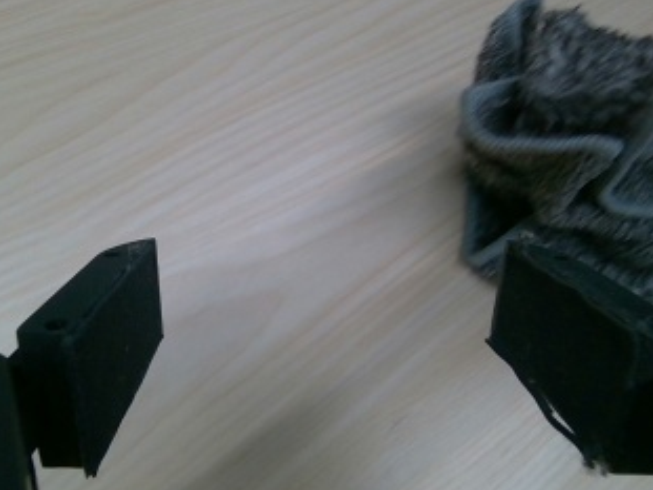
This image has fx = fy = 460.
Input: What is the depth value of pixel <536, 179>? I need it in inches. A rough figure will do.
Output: 6 in
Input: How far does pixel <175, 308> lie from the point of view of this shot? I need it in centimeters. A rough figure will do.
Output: 16 cm
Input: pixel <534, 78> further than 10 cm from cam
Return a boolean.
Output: true
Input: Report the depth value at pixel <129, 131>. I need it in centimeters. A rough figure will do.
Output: 19 cm
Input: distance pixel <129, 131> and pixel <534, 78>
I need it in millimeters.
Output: 160 mm
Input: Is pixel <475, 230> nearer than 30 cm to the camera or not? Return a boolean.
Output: true
